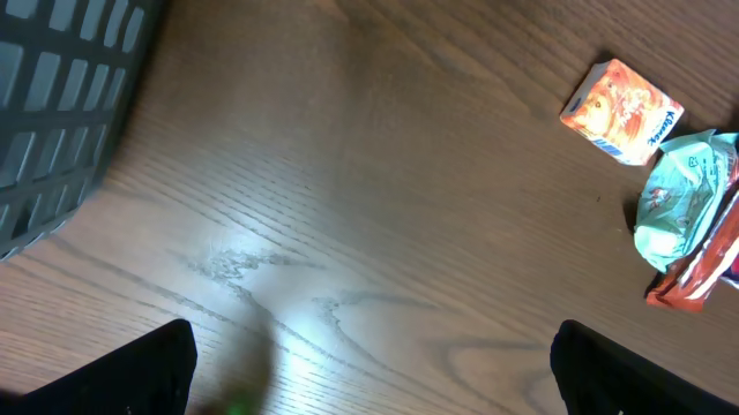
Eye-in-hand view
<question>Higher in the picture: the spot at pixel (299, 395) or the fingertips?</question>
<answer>the fingertips</answer>
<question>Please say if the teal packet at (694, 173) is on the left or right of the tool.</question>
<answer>right</answer>
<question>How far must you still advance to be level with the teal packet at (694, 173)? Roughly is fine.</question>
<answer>around 21cm</answer>
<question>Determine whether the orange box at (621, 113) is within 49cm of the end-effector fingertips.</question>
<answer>yes</answer>
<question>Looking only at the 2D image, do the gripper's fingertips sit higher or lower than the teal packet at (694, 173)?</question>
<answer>lower</answer>
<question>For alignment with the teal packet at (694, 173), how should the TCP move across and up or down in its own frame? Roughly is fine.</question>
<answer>right 25cm and down 3cm</answer>
